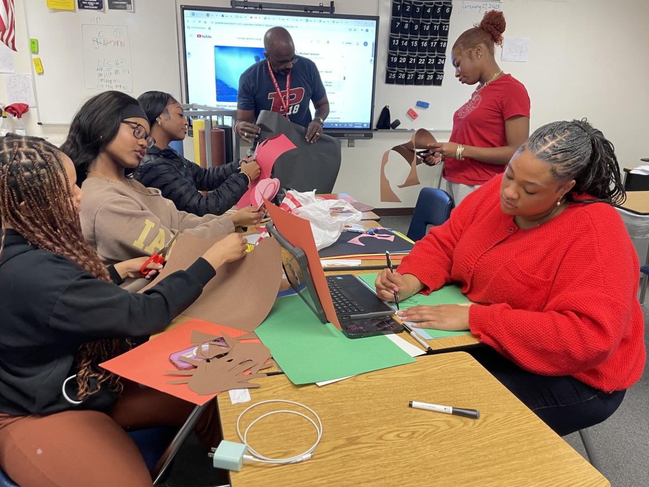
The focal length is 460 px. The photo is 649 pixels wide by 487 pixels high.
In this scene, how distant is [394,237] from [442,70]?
3268 mm

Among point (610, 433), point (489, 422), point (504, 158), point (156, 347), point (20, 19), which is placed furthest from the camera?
point (20, 19)

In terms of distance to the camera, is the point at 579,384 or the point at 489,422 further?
the point at 579,384

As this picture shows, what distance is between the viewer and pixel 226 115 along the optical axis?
3019 mm

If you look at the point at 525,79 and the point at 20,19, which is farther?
the point at 525,79

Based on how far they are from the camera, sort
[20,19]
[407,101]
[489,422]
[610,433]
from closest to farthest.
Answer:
[489,422], [610,433], [20,19], [407,101]

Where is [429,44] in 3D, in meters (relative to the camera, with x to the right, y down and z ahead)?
(1.04, -1.97, 4.58)

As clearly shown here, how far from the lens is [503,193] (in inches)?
50.1

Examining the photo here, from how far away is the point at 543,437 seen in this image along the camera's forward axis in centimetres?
84

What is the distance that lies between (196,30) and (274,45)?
1627 mm

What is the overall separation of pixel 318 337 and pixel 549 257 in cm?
66

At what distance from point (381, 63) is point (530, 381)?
13.1ft

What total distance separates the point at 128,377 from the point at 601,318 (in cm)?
105

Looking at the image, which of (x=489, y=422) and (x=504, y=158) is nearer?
(x=489, y=422)

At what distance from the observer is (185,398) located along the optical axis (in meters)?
0.91

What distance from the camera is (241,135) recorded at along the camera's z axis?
2.64 meters

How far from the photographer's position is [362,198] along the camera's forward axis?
16.7 ft

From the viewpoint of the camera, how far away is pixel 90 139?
5.02ft

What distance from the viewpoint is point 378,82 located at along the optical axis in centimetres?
466

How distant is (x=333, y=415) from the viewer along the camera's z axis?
88 cm

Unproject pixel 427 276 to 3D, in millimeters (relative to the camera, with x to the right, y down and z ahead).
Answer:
(337, 107, 1499)

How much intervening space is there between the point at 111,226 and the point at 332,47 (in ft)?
11.6

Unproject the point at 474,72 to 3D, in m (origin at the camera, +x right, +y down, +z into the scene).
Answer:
(0.81, -0.92, 2.48)
